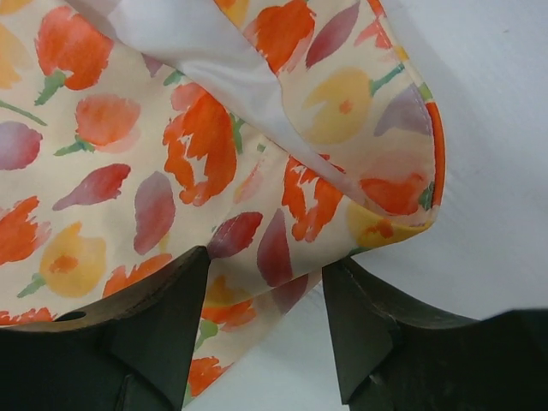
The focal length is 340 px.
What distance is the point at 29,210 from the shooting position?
155 millimetres

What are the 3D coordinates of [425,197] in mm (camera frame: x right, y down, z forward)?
(57, -4, 127)

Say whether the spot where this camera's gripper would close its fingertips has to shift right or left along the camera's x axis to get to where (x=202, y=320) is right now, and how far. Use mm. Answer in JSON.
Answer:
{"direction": "left", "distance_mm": 30}

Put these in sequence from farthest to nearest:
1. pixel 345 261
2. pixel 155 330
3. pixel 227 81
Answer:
pixel 227 81
pixel 345 261
pixel 155 330

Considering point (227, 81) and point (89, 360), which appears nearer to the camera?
point (89, 360)

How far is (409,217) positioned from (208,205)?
0.084m

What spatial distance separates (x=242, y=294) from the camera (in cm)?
15.5

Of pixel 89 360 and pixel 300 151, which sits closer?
pixel 89 360

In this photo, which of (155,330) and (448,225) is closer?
(155,330)

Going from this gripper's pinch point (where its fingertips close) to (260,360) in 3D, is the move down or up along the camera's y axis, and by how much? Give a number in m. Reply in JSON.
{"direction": "down", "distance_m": 0.065}

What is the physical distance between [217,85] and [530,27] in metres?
0.117

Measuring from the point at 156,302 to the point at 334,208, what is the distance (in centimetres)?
7.1

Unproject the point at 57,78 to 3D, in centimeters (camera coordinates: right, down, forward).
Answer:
(-9.7, -5.8, 14.9)

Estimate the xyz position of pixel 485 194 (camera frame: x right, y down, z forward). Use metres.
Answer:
(0.087, -0.005, 0.138)

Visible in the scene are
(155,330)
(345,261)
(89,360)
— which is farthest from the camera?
(345,261)

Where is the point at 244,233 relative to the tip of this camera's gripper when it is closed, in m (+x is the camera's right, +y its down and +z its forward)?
(-0.008, -0.008, -0.005)

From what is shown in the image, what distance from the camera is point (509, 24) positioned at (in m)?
0.118

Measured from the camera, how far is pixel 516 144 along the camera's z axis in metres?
0.130

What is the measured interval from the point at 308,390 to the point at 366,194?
0.122m

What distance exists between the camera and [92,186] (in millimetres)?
153

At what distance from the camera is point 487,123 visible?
5.10 inches

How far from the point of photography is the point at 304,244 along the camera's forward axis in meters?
0.133

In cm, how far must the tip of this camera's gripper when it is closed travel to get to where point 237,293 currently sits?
2.4

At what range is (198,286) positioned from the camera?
0.427 feet

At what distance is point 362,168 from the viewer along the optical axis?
13.4cm

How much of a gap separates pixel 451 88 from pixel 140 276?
0.501 ft

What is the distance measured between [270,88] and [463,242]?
0.350 ft
